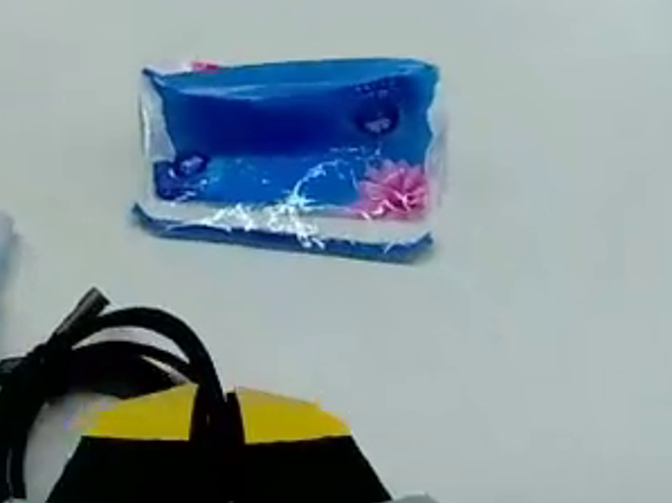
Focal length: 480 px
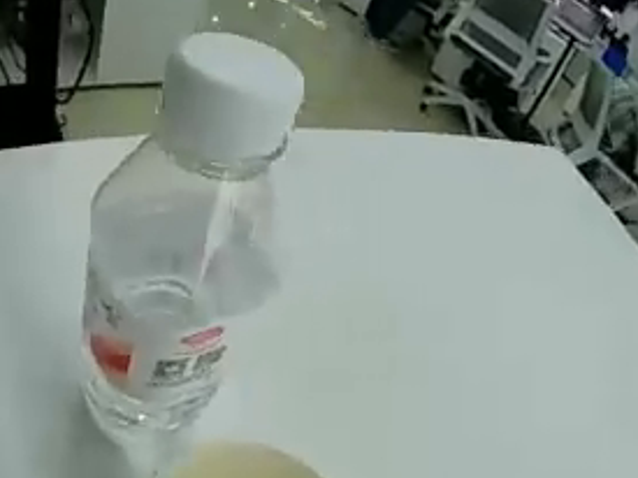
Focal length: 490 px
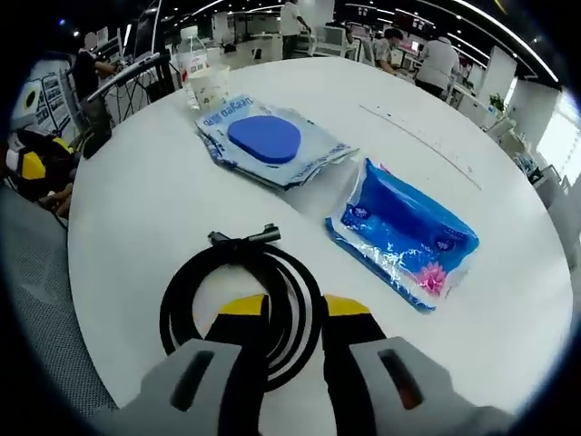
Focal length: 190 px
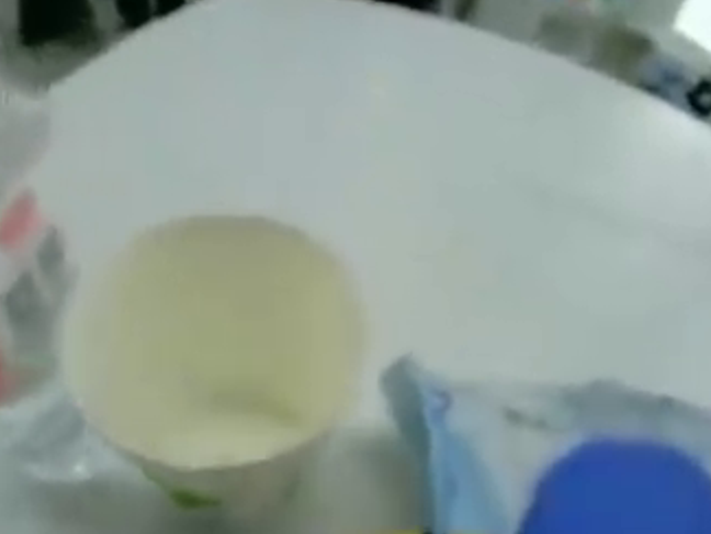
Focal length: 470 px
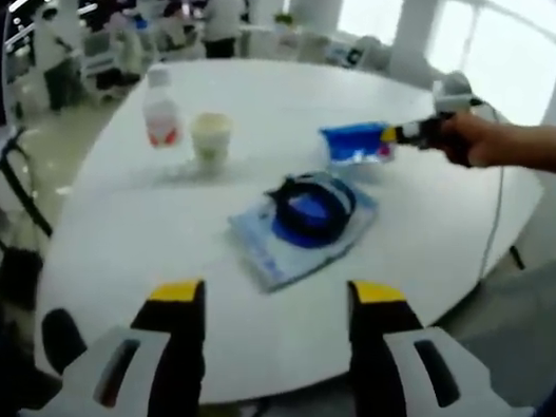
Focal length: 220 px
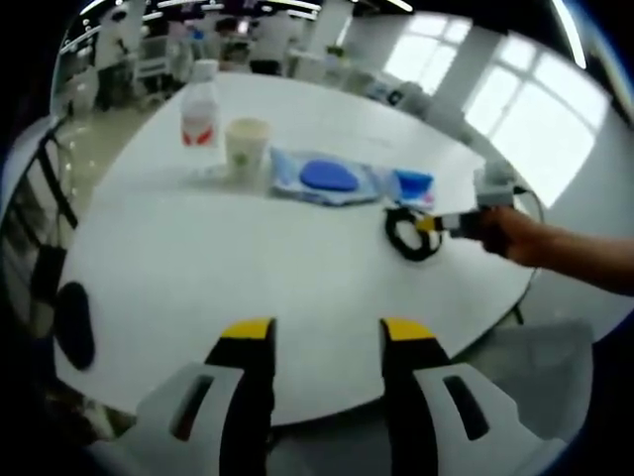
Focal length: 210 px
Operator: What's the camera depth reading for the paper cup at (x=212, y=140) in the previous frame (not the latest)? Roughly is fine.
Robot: 29 cm.
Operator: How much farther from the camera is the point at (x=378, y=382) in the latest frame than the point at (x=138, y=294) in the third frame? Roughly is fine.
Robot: 6 cm.
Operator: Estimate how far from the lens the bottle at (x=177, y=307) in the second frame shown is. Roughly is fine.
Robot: 13 cm.
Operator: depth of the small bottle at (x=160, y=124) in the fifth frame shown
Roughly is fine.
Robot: 25 cm.
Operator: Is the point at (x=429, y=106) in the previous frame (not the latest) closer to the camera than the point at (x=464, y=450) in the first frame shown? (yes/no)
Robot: No.
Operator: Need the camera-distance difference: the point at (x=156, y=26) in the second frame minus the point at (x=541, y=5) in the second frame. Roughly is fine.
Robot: -48 cm.
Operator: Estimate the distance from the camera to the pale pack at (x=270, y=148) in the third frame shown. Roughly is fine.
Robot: 20 cm.
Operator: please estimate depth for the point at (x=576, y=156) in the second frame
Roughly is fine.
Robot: 199 cm.
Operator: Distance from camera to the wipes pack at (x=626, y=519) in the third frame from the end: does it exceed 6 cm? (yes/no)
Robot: Yes.
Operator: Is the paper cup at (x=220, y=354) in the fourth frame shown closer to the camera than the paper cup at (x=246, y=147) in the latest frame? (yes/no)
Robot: Yes.
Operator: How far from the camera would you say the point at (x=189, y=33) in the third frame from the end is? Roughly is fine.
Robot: 49 cm.
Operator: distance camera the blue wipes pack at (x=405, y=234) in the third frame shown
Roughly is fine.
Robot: 14 cm.
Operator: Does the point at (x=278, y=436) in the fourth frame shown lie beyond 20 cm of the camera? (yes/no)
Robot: No.
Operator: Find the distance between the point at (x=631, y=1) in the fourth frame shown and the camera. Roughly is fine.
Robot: 314 cm.
